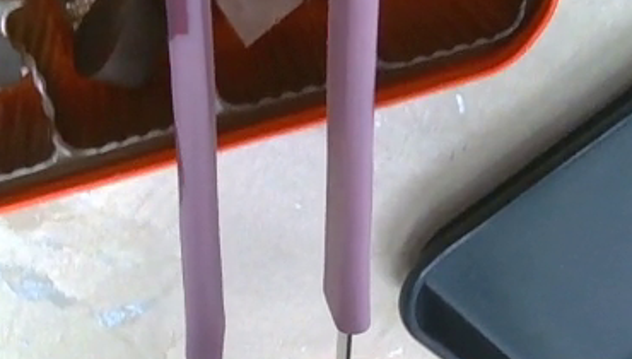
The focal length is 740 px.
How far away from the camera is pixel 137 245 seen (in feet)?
0.93

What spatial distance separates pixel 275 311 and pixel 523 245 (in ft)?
0.38

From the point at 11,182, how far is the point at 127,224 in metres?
0.08

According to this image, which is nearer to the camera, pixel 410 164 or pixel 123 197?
pixel 123 197

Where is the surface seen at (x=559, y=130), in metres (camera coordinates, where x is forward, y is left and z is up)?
(0.298, -0.098, 0.019)

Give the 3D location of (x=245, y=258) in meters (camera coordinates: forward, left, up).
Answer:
(0.300, 0.029, -0.033)

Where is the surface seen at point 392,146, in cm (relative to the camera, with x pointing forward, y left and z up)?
(28.4, -2.9, 1.2)

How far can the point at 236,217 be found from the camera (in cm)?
28.7

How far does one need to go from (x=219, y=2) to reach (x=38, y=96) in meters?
0.05

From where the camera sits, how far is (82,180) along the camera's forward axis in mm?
195

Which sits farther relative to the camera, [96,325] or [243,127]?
[96,325]

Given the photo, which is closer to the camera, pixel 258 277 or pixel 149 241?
pixel 149 241

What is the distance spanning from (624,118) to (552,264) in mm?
96

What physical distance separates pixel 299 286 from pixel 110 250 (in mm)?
82

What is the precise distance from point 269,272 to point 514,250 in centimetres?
11.3

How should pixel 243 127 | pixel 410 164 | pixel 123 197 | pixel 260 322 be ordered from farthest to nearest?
pixel 260 322 > pixel 410 164 > pixel 123 197 > pixel 243 127

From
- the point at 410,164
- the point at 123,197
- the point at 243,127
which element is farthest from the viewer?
the point at 410,164

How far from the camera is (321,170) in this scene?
11.12 inches

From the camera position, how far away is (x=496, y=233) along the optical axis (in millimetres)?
323

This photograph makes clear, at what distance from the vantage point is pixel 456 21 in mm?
214

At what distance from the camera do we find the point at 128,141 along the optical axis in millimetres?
198

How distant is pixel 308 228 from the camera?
299 mm

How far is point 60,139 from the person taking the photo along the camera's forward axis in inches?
7.66
